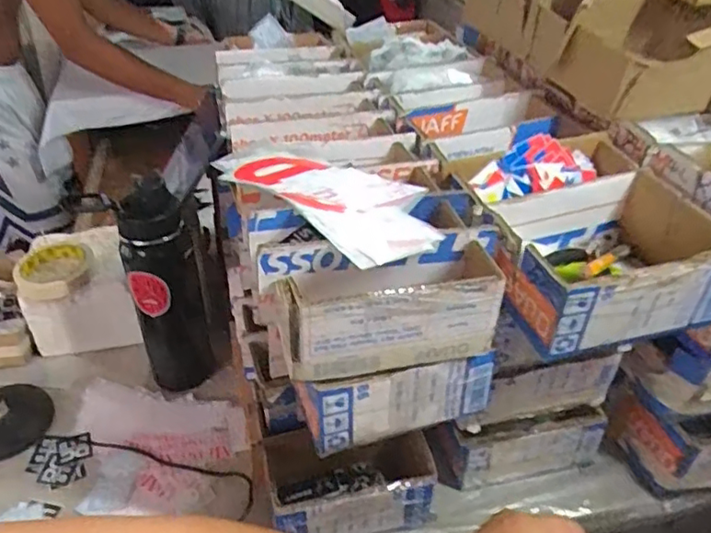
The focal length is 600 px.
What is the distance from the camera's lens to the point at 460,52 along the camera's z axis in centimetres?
79.5

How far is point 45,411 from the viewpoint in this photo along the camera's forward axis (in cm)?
69.0

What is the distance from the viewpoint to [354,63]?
78.8 cm

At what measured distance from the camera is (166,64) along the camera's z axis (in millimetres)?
1996

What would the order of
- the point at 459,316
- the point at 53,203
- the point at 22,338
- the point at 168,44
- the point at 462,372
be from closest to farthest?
1. the point at 459,316
2. the point at 462,372
3. the point at 22,338
4. the point at 53,203
5. the point at 168,44

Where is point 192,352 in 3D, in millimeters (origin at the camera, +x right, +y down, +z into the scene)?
(-205, 108, 742)

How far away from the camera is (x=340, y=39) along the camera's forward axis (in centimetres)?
86.5

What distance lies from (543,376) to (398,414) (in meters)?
0.174

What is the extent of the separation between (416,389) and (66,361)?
0.553 m

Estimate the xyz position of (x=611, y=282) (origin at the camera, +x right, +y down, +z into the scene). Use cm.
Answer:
(17.5, 1.1, 42.7)

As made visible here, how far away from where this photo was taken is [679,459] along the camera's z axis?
0.611 meters

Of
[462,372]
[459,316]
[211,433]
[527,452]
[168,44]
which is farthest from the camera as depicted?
[168,44]

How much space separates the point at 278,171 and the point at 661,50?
0.428 meters

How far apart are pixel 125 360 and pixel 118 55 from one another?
1.051 meters

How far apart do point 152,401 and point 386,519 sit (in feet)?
1.104

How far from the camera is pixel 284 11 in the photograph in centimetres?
207.1

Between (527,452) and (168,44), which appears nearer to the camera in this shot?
(527,452)

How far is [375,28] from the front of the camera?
84.8cm

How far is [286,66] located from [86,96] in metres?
0.737

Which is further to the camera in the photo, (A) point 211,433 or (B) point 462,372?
(A) point 211,433

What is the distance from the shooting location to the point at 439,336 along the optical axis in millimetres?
437

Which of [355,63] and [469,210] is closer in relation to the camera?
[469,210]

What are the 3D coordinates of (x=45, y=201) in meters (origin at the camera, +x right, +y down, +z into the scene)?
(-0.779, -0.163, 1.455)
